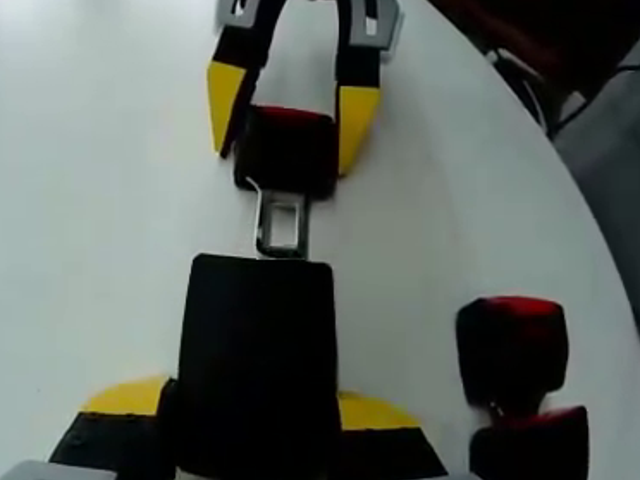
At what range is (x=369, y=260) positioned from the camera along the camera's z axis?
0.170 m

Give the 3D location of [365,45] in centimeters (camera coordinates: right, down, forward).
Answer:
(2.7, -9.7, 16.6)

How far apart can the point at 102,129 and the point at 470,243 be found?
8.80 inches

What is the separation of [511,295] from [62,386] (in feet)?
0.700

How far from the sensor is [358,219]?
182 millimetres

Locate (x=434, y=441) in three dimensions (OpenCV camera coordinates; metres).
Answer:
(0.050, 0.081, 0.128)

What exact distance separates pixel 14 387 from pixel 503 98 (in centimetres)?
41.6

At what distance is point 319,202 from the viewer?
0.183m

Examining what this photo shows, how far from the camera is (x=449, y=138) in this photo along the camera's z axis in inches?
9.52

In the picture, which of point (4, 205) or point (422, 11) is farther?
point (422, 11)

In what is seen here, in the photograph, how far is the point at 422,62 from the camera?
1.015ft

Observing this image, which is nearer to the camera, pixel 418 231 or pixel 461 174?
pixel 418 231

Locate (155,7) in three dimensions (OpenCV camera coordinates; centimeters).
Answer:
(-16.4, -25.0, 30.2)

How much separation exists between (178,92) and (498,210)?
222 millimetres

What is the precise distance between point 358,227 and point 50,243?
150 mm

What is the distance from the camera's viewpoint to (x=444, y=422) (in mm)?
133

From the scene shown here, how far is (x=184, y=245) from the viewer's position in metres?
0.154

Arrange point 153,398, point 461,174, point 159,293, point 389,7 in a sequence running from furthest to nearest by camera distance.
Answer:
point 461,174
point 389,7
point 159,293
point 153,398

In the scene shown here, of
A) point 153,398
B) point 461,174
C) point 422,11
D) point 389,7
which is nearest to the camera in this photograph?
point 153,398

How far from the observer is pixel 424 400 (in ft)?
0.449

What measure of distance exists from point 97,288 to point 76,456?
0.090 m

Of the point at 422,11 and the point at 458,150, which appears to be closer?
the point at 458,150

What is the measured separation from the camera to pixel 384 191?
0.197m
